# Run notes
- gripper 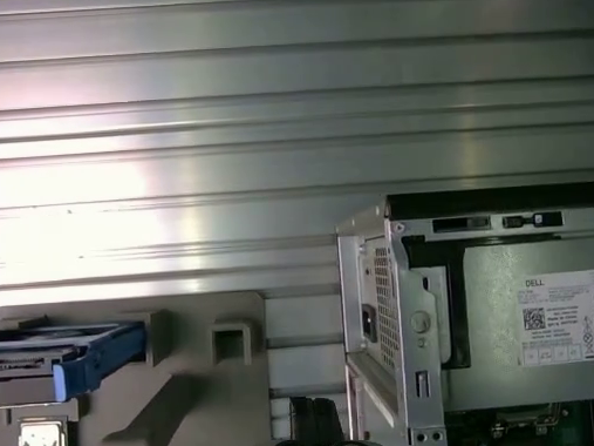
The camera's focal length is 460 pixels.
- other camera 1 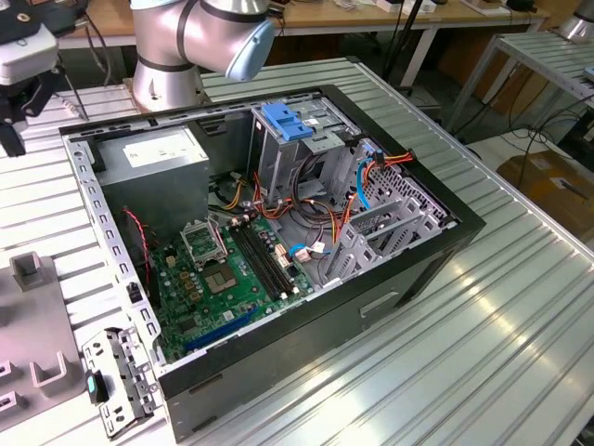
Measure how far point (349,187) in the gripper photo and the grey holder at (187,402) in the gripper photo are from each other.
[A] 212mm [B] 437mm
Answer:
A
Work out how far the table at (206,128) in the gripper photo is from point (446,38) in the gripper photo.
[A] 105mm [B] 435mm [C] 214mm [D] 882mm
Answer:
C
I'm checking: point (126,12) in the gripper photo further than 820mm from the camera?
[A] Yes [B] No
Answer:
B
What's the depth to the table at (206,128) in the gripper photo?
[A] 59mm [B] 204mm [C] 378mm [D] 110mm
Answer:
C
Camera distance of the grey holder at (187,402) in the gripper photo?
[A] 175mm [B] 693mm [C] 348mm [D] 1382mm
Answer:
C
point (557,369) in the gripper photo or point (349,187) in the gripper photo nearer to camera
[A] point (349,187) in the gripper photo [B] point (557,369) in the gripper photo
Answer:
B
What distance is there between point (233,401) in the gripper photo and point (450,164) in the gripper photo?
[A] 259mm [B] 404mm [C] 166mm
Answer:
A
